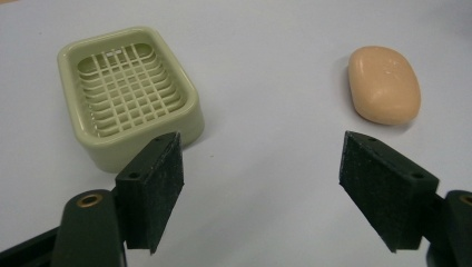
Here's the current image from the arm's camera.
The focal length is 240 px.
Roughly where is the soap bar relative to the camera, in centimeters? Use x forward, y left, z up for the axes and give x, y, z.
(20.0, -12.3, 4.1)

